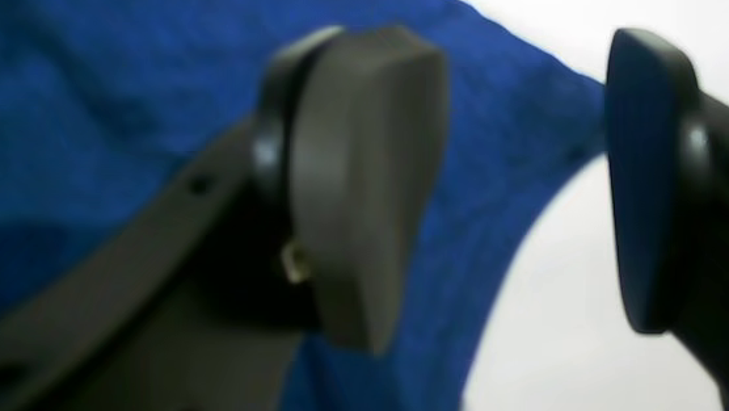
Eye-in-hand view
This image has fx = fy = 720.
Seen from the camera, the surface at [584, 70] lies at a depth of 23.1 cm.
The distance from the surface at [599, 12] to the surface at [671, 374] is 14.2 cm.
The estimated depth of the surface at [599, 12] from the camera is 23.0 cm.
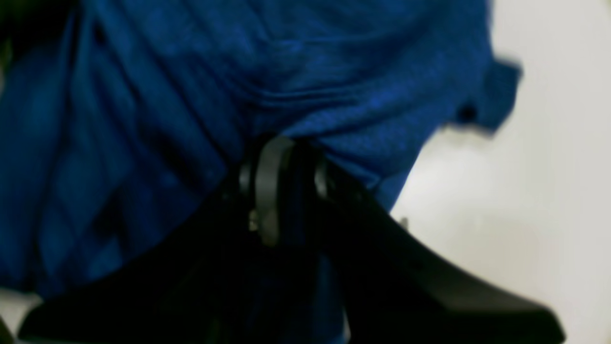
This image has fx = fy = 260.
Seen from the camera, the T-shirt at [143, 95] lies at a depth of 10.9 cm.
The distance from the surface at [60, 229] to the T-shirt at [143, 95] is 7.4 cm.
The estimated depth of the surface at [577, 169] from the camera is 14.2 cm.
